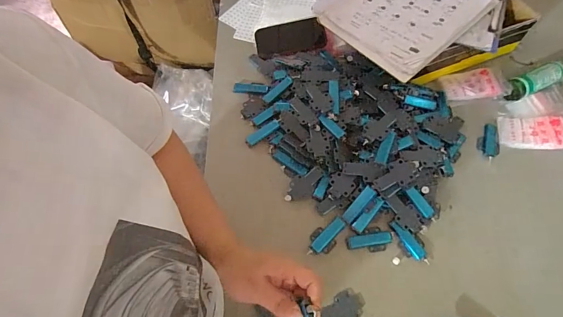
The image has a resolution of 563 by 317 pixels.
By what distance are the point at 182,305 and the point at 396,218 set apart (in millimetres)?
405

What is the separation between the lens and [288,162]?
660 millimetres

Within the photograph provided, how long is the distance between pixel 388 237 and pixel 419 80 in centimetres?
35.8

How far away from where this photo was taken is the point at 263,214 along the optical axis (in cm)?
62.8

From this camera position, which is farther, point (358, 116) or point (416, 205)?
point (358, 116)

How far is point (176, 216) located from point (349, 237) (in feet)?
1.162

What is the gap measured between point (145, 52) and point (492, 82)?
0.972 m

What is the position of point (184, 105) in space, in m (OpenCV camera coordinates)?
(-0.309, -0.169, 1.074)

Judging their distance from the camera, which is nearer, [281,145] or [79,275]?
[79,275]

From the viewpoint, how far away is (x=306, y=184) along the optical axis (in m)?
0.638

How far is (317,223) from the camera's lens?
2.011 ft

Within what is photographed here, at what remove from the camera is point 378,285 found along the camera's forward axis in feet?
1.884

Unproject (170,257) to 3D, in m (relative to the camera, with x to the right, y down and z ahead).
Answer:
(-0.104, 0.093, 0.318)

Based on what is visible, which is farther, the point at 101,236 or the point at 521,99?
the point at 521,99

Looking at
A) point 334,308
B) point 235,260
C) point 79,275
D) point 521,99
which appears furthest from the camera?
point 521,99

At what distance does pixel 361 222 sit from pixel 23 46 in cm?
53.4

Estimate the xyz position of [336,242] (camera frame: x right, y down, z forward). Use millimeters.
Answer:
(98, 149, 605)

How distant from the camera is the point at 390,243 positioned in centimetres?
60.0

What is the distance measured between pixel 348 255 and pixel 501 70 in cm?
59.8

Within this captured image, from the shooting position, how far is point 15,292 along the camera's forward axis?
218 mm

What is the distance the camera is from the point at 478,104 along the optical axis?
73.3cm

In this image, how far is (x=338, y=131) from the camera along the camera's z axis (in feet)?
2.115

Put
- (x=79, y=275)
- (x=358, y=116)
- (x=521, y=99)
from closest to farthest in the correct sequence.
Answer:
(x=79, y=275)
(x=358, y=116)
(x=521, y=99)
